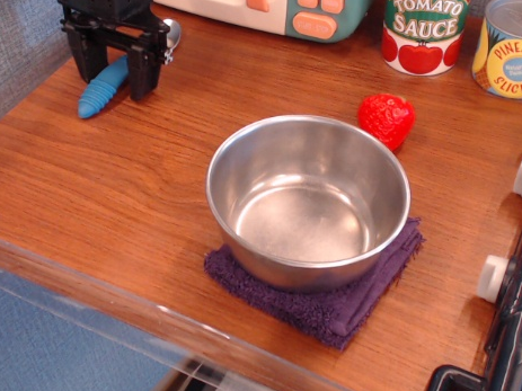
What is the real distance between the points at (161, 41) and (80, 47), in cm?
7.5
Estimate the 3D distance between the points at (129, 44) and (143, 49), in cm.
2.2
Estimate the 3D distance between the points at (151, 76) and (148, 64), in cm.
2.6
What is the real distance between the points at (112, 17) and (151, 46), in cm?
3.5
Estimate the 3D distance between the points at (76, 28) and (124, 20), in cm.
4.9
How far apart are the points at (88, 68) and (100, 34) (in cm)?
3.6
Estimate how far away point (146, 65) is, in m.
0.520
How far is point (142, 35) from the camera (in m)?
0.517
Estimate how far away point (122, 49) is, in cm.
53.3
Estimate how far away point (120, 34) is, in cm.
53.3
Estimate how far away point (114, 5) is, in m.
0.503
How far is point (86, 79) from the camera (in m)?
0.560
